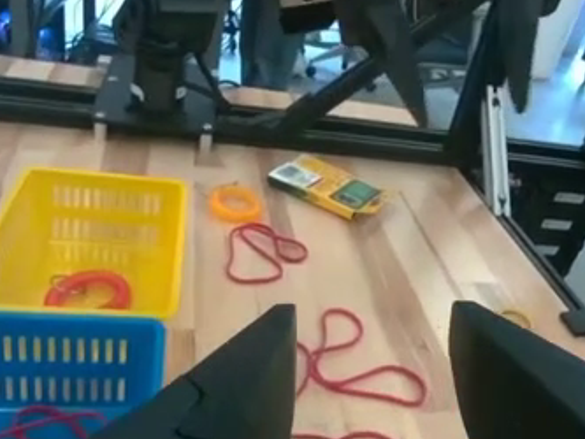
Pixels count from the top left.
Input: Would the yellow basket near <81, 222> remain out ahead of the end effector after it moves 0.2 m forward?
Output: yes
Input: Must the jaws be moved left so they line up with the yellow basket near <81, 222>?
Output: yes
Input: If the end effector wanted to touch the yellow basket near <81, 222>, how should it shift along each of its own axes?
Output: 0.196 m to the left; 0.085 m down; 0.303 m forward
